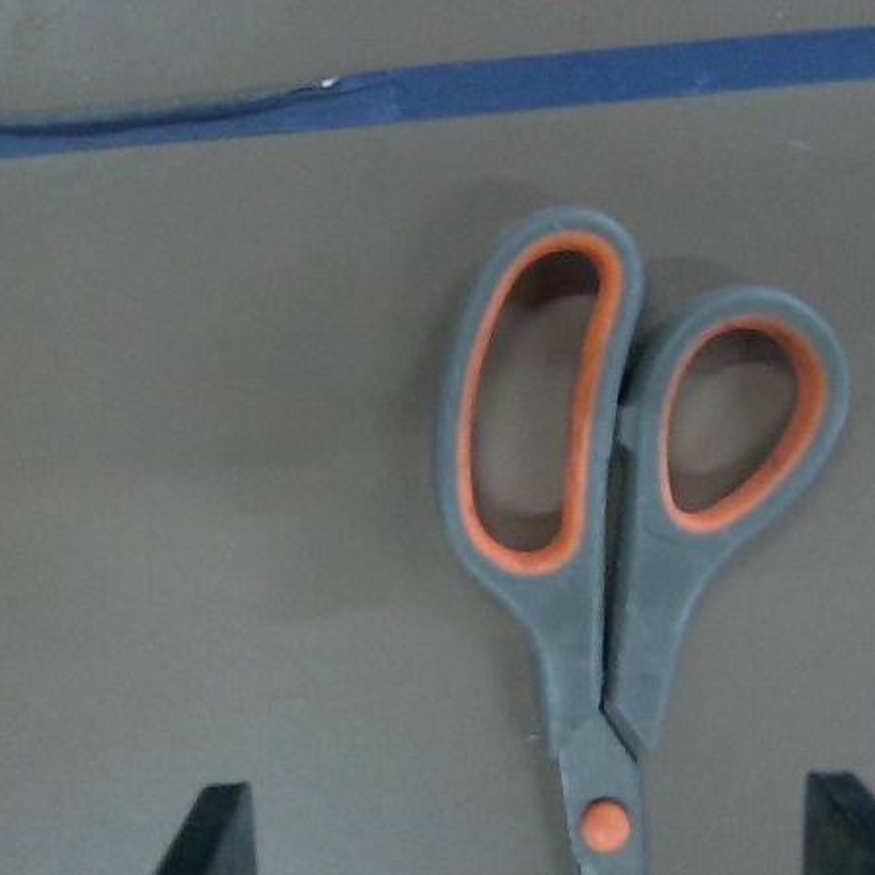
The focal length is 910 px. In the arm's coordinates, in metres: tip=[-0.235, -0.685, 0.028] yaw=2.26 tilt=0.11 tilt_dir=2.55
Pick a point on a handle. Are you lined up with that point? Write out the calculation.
Handle: at (550, 585)
Where the gripper would land: (501, 741)
Error right in the image ≈ 0.008 m
Error up in the image ≈ 0.035 m
Image right, in the arm's axes = (cos(yaw), sin(yaw)) = (cos(2.26), sin(2.26)) = (-0.636, 0.772)
Image up, in the arm's axes = (-sin(yaw), cos(yaw)) = (-0.772, -0.636)
Move = error right × image right + error up × image up = 0.008 × (-0.636, 0.772) + 0.035 × (-0.772, -0.636) = (-0.032, -0.016) m
Target = tip + move = (-0.235, -0.685) + (-0.032, -0.016) = (-0.267, -0.701) m
Distance to move = √((-0.032)² + (-0.016)²) = 0.036 m
Lined up (within 0.02 m)? 0.036 ≥ 0.02, so no
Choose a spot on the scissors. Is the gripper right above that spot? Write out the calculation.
Scissors: at (605, 661)
Where the gripper would land: (501, 741)
Error right in the image ≈ 0.020 m
Error up in the image ≈ 0.018 m
Image right, in the arm's axes = (cos(yaw), sin(yaw)) = (cos(2.26), sin(2.26)) = (-0.636, 0.772)
Image up, in the arm's axes = (-sin(yaw), cos(yaw)) = (-0.772, -0.636)
Move = error right × image right + error up × image up = 0.020 × (-0.636, 0.772) + 0.018 × (-0.772, -0.636) = (-0.027, 0.004) m
Target = tip + move = (-0.235, -0.685) + (-0.027, 0.004) = (-0.262, -0.681) m
Distance to move = √((-0.027)² + 0.004²) = 0.027 m
Lined up (within 0.02 m)? 0.027 ≥ 0.02, so no
